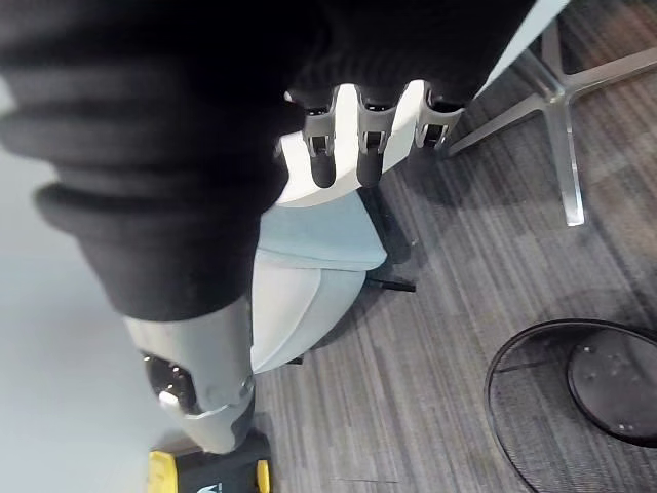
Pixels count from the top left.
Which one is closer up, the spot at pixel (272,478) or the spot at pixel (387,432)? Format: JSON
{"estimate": "spot at pixel (387,432)"}
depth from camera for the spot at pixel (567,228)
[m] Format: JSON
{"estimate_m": 0.57}
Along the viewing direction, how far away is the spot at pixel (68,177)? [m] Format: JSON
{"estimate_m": 0.05}
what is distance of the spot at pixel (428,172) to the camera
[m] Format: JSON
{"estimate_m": 0.83}
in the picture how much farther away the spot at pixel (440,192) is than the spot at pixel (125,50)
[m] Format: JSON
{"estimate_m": 0.76}
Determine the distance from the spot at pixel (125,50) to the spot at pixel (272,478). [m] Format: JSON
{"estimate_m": 1.59}
